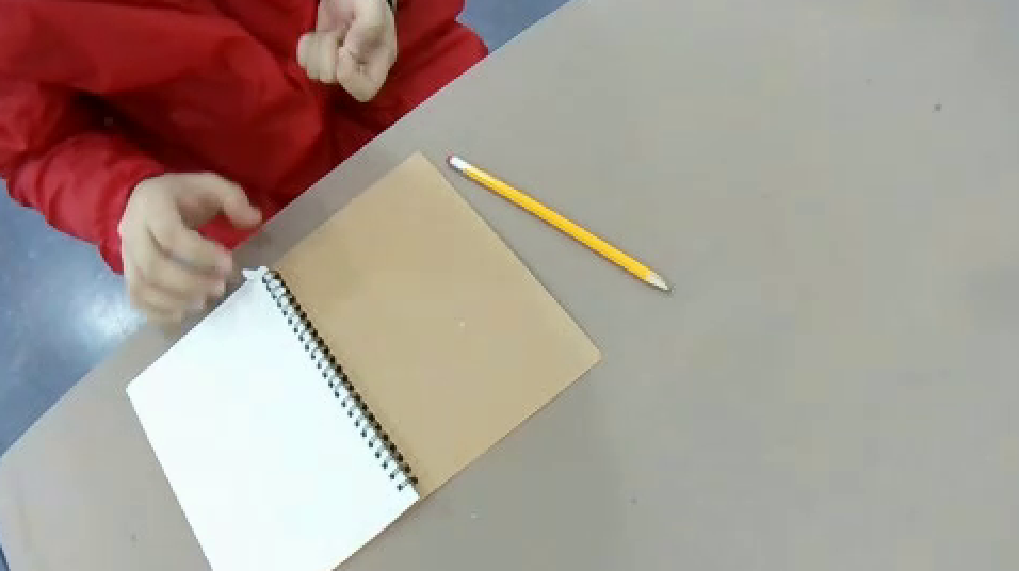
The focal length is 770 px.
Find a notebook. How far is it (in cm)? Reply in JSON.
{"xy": [371, 359], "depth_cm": 49.5}
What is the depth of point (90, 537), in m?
0.517
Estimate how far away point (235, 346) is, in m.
0.524
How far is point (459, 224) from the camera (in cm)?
50.9
